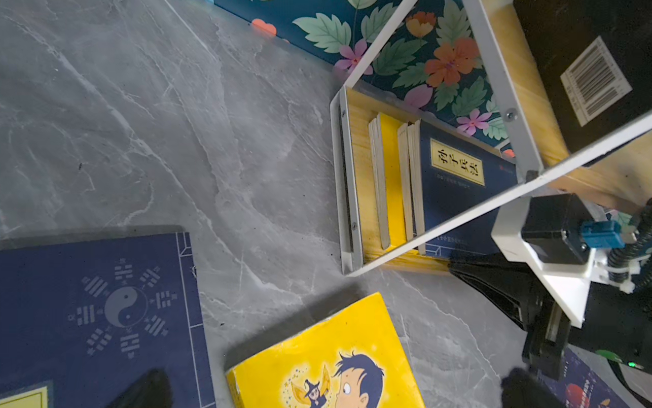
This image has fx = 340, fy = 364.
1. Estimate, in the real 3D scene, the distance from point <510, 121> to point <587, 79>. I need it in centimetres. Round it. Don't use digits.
Five centimetres.
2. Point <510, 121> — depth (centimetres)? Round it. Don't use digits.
Nineteen centimetres.
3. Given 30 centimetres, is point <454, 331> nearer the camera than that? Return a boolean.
False
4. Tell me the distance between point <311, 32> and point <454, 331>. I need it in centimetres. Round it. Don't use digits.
Thirty-nine centimetres.
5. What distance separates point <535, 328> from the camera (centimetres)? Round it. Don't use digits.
Twenty-six centimetres.
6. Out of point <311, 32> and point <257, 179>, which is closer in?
Point <257, 179>.
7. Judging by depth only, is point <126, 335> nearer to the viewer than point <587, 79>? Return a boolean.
False
